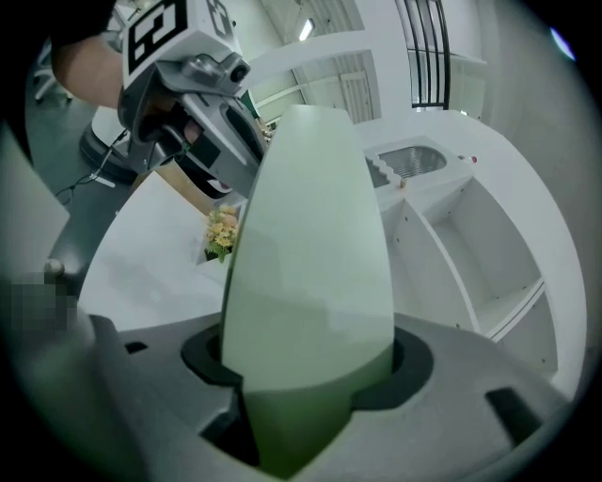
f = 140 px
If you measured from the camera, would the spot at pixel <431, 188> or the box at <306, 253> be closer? The box at <306, 253>.
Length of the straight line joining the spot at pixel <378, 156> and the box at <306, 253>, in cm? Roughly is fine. Around 57 cm.
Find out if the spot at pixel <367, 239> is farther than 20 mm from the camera Yes.
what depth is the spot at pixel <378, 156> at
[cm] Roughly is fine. Around 45 cm.
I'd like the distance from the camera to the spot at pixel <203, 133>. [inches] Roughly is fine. Around 3 in.
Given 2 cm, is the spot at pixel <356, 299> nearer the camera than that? No.
